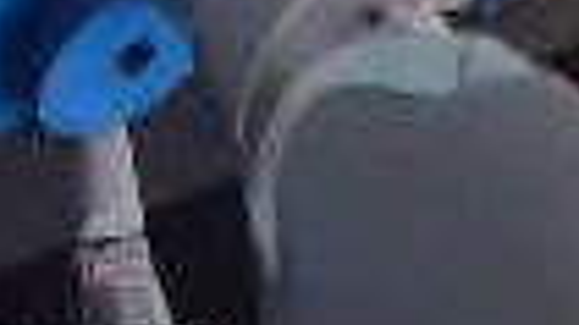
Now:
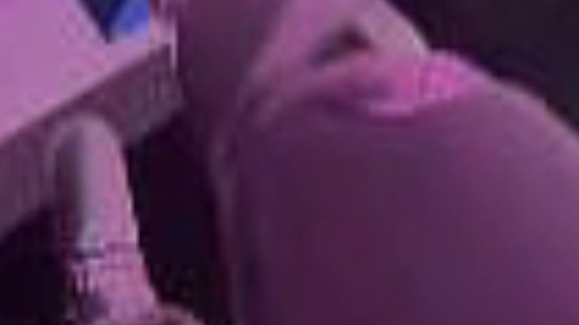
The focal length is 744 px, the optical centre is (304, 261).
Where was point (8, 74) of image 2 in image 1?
out of view
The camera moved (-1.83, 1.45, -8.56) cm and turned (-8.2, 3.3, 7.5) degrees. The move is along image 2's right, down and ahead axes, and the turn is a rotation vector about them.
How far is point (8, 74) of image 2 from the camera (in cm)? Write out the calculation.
Same point in image 1: out of view, so can't triangulate
Depth by eye ≈ 17.8 cm
